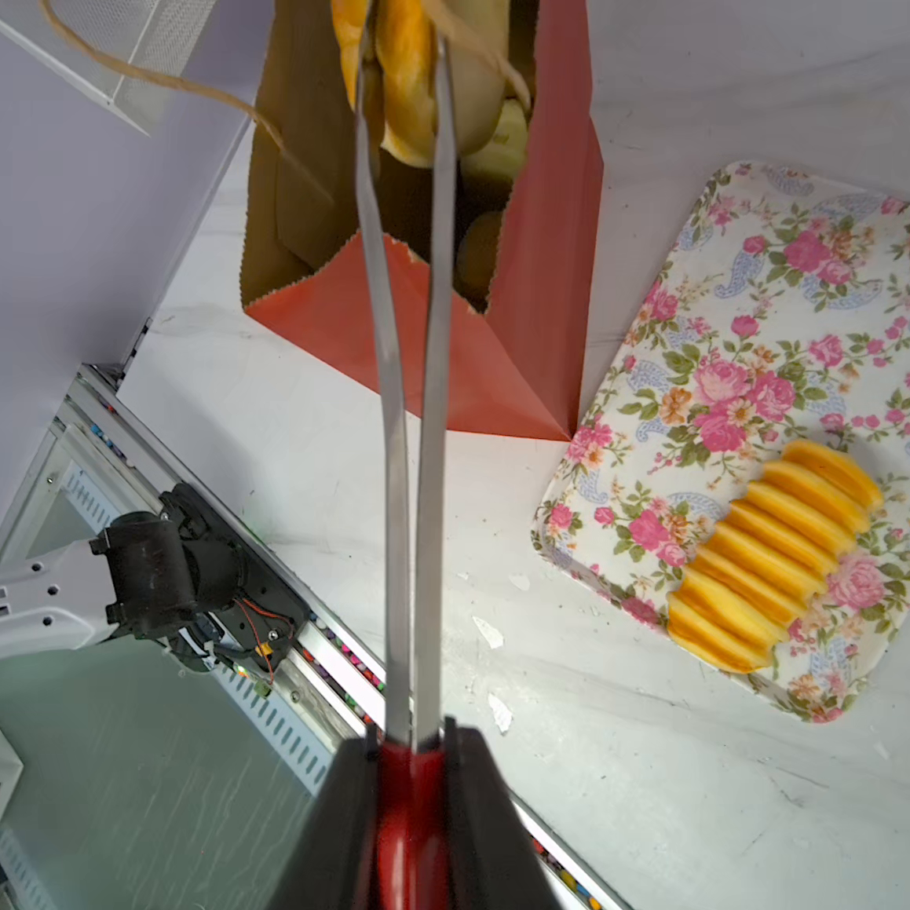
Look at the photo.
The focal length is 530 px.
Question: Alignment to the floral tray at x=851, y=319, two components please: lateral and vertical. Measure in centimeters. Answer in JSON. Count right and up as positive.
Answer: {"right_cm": 28.8, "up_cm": 1.2}

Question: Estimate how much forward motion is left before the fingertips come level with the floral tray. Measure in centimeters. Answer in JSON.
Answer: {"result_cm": 28.7}

